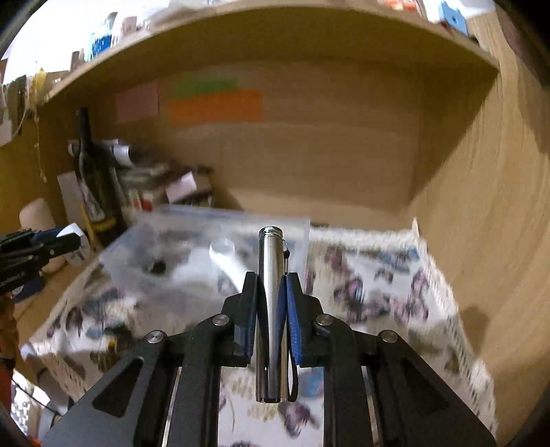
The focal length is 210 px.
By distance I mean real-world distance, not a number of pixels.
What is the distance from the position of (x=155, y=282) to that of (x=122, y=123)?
416 millimetres

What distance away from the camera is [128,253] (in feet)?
1.068

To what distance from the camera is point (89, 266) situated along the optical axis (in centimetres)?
29.5

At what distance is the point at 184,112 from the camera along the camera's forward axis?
1.224 ft

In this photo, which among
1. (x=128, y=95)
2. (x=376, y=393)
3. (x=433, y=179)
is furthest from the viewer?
(x=128, y=95)

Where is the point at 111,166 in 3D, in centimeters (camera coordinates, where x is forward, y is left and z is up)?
(31.9, 31.1, 12.1)

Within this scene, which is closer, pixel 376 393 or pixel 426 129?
pixel 376 393

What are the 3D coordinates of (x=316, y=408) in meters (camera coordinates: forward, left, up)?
(0.143, -0.043, -0.170)

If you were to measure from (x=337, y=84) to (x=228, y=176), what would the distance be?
288mm

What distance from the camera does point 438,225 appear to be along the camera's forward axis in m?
0.265

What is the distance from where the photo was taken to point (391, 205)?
40.3cm

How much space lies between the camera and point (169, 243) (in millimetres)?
363

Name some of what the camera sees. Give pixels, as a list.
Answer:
- thin dark loop cord [295,384]

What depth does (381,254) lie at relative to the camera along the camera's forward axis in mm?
339

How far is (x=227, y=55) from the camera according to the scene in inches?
11.33

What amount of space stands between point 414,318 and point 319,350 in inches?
9.84

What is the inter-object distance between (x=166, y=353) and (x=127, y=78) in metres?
0.552

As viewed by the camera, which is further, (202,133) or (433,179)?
(202,133)
